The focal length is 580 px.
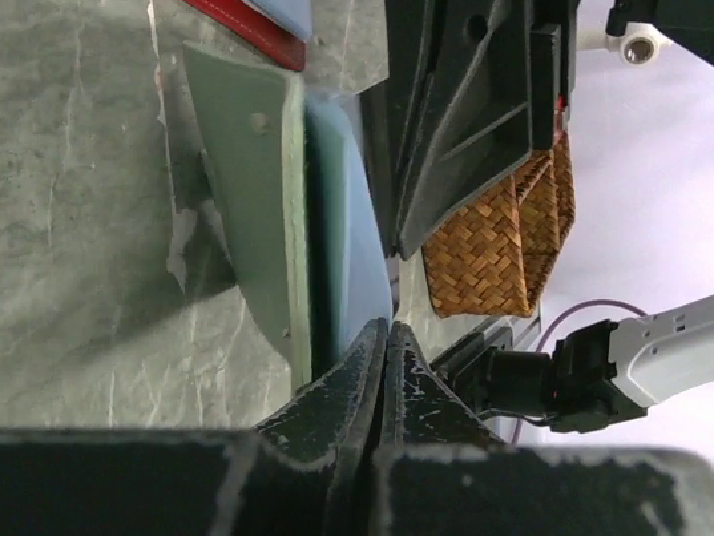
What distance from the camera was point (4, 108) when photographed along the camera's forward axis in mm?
179

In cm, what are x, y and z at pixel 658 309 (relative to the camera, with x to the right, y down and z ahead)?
(41.3, 5.7, 74.6)

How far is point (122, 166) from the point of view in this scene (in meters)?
0.21

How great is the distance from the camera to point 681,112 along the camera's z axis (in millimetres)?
696

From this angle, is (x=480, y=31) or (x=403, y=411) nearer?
(x=403, y=411)

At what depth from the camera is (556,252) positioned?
54.4cm

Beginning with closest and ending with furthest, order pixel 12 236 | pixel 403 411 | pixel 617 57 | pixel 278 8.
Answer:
pixel 403 411
pixel 12 236
pixel 278 8
pixel 617 57

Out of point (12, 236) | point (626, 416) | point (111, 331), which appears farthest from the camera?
point (626, 416)

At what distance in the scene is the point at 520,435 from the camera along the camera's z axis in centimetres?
68.8

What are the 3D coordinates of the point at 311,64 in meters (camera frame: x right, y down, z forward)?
(-0.024, -0.112, 0.319)

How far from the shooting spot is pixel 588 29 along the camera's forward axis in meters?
0.58

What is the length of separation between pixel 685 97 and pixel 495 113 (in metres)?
0.62

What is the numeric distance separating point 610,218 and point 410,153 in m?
0.65

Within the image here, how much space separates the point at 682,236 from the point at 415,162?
661mm

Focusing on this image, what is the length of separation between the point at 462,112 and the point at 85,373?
159 mm

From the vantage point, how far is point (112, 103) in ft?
0.69

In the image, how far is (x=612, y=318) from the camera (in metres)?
0.78

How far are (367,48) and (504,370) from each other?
1.054ft

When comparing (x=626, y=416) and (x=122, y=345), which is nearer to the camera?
(x=122, y=345)

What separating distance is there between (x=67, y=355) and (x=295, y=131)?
0.12 metres

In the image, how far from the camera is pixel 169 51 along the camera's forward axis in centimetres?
23.3

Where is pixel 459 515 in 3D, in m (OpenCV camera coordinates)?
(0.006, 0.014, 0.031)

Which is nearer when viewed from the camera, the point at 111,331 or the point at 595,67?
the point at 111,331
